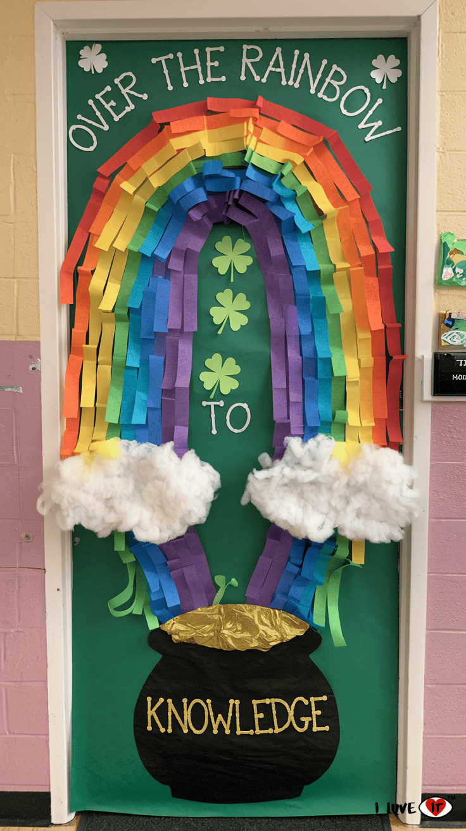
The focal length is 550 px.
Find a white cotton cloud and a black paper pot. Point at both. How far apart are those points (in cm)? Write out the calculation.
White cotton cloud: pixel (132, 493), depth ≈ 142.3 cm
Black paper pot: pixel (237, 719), depth ≈ 150.4 cm
Offset across the image ≈ 68.9 cm
Depth offset = 150.4 - 142.3 = 8.1 cm
Distance = √(offset across the image² + depth offset²) = √(68.9² + 8.1²) = 69.4 cm
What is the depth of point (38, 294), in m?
1.463
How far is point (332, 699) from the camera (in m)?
1.511
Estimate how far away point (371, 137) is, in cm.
143.8
